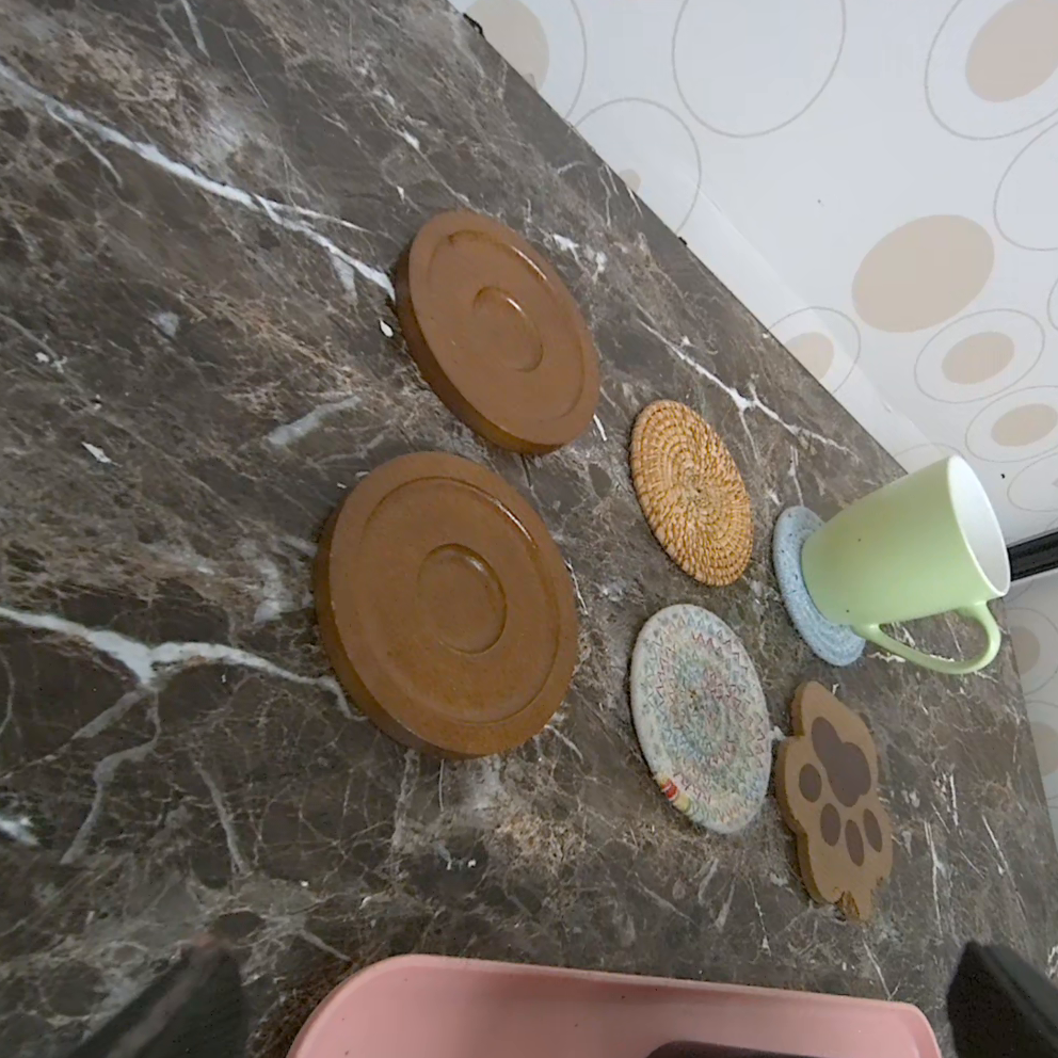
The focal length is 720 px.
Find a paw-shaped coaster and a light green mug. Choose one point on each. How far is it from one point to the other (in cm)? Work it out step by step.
Paw-shaped coaster: pixel (833, 810), depth ≈ 41.8 cm
Light green mug: pixel (911, 557), depth ≈ 41.6 cm
Gap in the image plane ≈ 14.5 cm
Depth gap = 41.8 − 41.6 = 0.2 cm
Straight-line distance = √(gap in the image plane² + depth gap²) = √(14.5² + 0.2²) = 14.5 cm
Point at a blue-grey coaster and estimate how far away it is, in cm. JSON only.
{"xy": [839, 645], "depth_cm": 48.2}
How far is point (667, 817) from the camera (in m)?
0.327
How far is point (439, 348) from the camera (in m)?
0.297
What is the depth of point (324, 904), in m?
0.212
